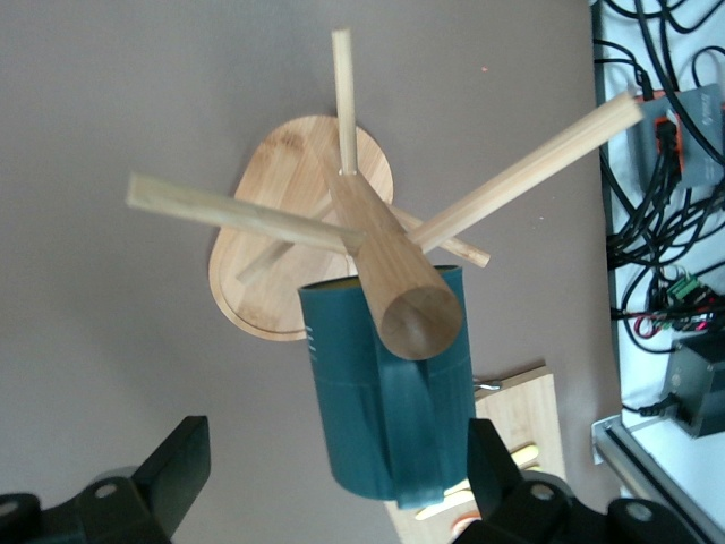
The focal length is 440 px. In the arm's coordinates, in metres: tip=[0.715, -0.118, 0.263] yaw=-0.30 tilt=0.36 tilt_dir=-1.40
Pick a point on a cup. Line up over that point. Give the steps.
Cup: pixel (397, 414)
Spot straight below the gripper: (333, 414)
Error right in the image: about 0.022 m
Error up in the image: about 0.011 m
Image right, in the arm's axes = (cos(yaw), sin(yaw)) = (cos(-0.30), sin(-0.30)) = (0.955, -0.296)
Image up, in the arm's axes = (-sin(yaw), cos(yaw)) = (0.296, 0.955)
Move = error right * image right + error up * image up = 0.022 * (0.955, -0.296) + 0.011 * (0.296, 0.955) = (0.024, 0.004) m
Target = tip + move = (0.715, -0.118) + (0.024, 0.004) = (0.739, -0.114) m
Distance to move = sqrt(0.024^2 + 0.004^2) = 0.024 m
Lined up already (within 0.02 m)? 0.024 >= 0.02, so no
